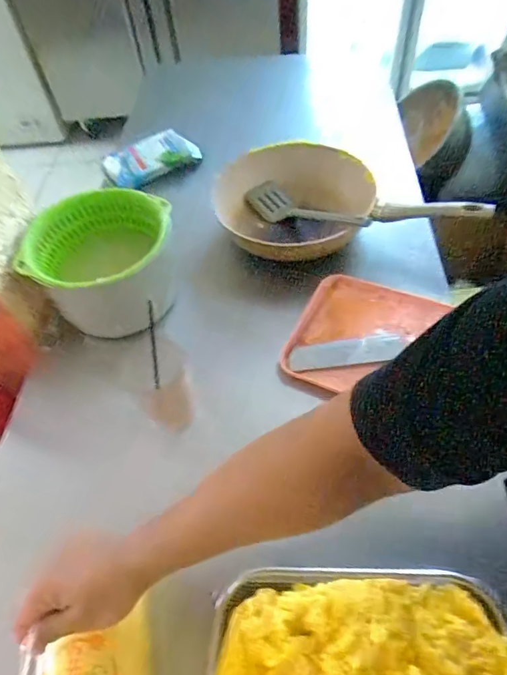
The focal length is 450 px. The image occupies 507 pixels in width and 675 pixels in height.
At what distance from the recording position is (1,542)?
0.760 m

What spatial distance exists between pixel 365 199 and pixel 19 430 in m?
0.789

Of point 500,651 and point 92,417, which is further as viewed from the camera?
point 92,417

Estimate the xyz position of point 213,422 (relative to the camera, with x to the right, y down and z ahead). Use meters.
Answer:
(-0.074, 0.158, 0.839)

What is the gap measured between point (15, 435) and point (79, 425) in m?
0.105

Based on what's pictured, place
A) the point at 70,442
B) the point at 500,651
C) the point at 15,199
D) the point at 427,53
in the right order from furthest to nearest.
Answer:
the point at 427,53 → the point at 70,442 → the point at 15,199 → the point at 500,651

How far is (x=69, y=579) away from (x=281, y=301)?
616mm

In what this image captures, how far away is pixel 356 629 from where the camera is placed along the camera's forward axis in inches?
17.11

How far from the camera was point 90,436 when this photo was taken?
808 mm

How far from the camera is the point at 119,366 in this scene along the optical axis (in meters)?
0.787

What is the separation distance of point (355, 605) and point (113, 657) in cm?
23.7

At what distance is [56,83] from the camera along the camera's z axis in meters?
2.394

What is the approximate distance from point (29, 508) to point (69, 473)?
0.085m

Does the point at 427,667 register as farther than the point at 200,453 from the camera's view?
No

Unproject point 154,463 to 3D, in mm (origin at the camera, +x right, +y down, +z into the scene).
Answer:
(-180, 229, 827)

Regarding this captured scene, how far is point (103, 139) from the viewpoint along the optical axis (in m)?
2.618

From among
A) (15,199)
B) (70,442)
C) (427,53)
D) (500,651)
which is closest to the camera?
(500,651)

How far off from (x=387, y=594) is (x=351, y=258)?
20.42 inches

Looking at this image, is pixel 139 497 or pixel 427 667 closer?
pixel 427 667

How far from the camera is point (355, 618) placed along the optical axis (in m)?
0.444

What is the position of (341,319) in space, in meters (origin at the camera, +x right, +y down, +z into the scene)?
(0.139, -0.029, 0.717)

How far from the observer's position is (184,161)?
102.3cm

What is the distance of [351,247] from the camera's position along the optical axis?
768 millimetres
